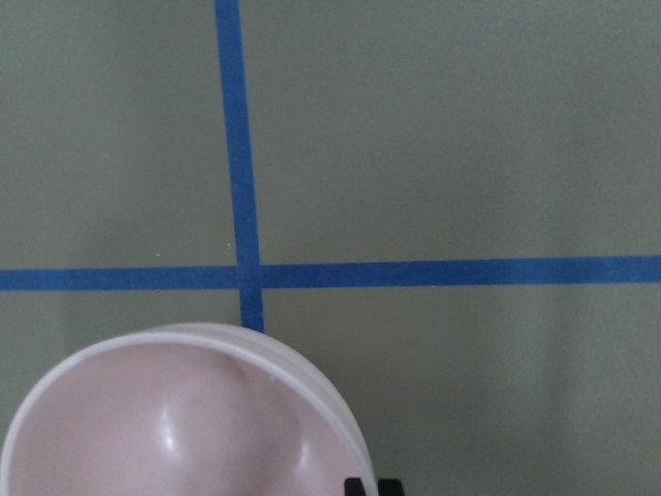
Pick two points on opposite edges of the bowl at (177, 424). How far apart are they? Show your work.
True size ~ 11.1 cm
Opposite edges: (18, 409), (349, 409)
Apparent size = 349 - 18 = 331 px
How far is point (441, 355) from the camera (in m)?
0.189
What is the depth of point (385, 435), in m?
0.195
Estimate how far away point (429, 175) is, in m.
0.180
